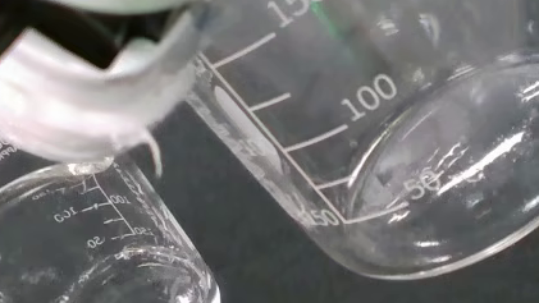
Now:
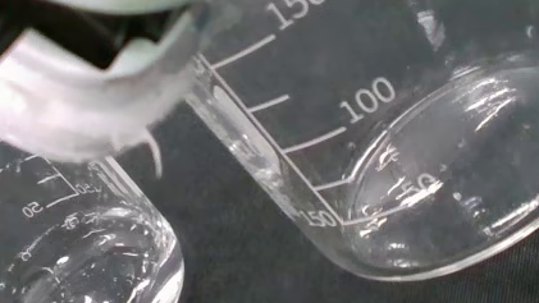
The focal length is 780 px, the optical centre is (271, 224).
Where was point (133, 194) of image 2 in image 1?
[180, 238]
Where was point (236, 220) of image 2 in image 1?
[267, 267]
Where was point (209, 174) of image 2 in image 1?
[243, 218]
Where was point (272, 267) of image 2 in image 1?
out of view
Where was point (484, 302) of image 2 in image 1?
out of view
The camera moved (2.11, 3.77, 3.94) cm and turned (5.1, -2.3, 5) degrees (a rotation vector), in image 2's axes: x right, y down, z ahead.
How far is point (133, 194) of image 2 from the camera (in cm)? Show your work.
In image 1: (180, 238)
Lens distortion: small
Corrected for the turn = (180, 238) rotated by (-5.1, 2.3, -5) degrees = (216, 314)
Parallax in y = 314 - 194 = 120 px
Pixels from centre = 314 - 224 = 90 px
Depth = (focal length × move down - pixels from centre × move ahead) / parallax = (780 × 3.77 - 90 × 3.94) / 120 = (2940.6 - 354.6) / 120 = 2586 / 120 = 21.6 cm
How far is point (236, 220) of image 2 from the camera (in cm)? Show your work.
In image 1: (267, 267)
Lens distortion: small
Corrected for the turn = (267, 267) rotated by (-5.1, 2.3, -5) degrees = (305, 336)
Parallax in y = 336 - 220 = 116 px
Pixels from centre = 336 - 224 = 112 px
Depth = (focal length × move down - pixels from centre × move ahead) / parallax = (780 × 3.77 - 112 × 3.94) / 116 = (2940.6 - 441.28) / 116 = 2499.32 / 116 = 21.5 cm
